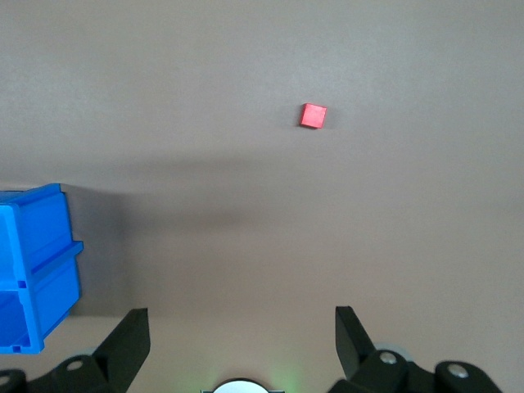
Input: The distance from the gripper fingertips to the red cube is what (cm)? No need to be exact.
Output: 41
